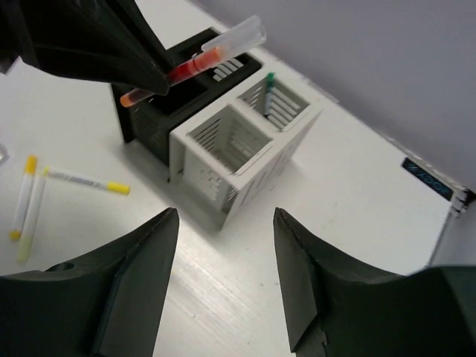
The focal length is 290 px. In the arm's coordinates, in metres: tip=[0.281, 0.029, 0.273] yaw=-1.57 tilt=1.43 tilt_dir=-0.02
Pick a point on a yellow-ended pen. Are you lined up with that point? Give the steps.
Yellow-ended pen: pixel (30, 167)
Spot straight below the gripper: (195, 299)
Error right in the image ≈ -0.253 m
Error up in the image ≈ 0.166 m
Image right, in the arm's axes = (cos(yaw), sin(yaw)) = (cos(-1.57), sin(-1.57)) = (0.001, -1.000)
Image up, in the arm's axes = (-sin(yaw), cos(yaw)) = (1.000, 0.001)
Move = error right × image right + error up × image up = -0.253 × (0.001, -1.000) + 0.166 × (1.000, 0.001) = (0.166, 0.253) m
Target = tip + move = (0.281, 0.029) + (0.166, 0.253) = (0.447, 0.282) m
Distance to move = √(0.166² + 0.253²) = 0.303 m
Lined up (within 0.02 m)? 0.303 ≥ 0.02, so no
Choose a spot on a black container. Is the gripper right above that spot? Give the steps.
Black container: pixel (147, 122)
Spot straight below the gripper: (195, 299)
Error right in the image ≈ -0.086 m
Error up in the image ≈ 0.200 m
Image right, in the arm's axes = (cos(yaw), sin(yaw)) = (cos(-1.57), sin(-1.57)) = (0.001, -1.000)
Image up, in the arm's axes = (-sin(yaw), cos(yaw)) = (1.000, 0.001)
Move = error right × image right + error up × image up = -0.086 × (0.001, -1.000) + 0.200 × (1.000, 0.001) = (0.200, 0.086) m
Target = tip + move = (0.281, 0.029) + (0.200, 0.086) = (0.481, 0.115) m
Distance to move = √(0.200² + 0.086²) = 0.218 m
Lined up (within 0.02 m)? 0.218 ≥ 0.02, so no
